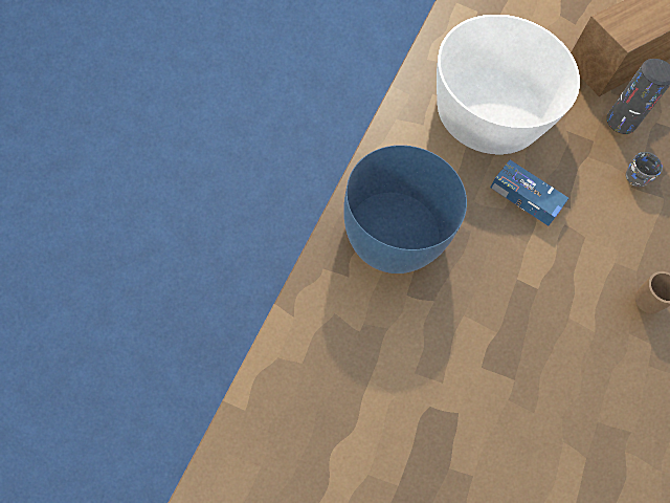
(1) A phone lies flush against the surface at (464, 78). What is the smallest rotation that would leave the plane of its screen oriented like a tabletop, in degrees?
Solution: about 1°
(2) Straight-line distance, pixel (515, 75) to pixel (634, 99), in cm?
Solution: about 20.3 cm
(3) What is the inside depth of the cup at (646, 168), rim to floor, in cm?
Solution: about 3.6 cm
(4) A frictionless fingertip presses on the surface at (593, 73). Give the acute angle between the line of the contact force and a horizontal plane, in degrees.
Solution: about 0°
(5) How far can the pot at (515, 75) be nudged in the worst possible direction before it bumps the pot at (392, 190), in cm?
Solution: about 10.2 cm
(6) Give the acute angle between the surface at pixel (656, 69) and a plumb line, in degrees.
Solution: about 90°
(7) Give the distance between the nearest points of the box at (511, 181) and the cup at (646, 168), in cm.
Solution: about 12.7 cm
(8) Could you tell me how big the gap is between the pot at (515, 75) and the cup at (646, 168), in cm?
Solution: about 13.6 cm
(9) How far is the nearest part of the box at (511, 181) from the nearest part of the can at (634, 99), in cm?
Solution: about 18.9 cm
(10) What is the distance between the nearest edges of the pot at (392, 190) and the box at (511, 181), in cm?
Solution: about 10.0 cm
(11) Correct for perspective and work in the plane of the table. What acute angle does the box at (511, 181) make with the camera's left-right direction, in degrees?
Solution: about 37°
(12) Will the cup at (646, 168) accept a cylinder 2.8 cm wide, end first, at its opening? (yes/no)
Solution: yes
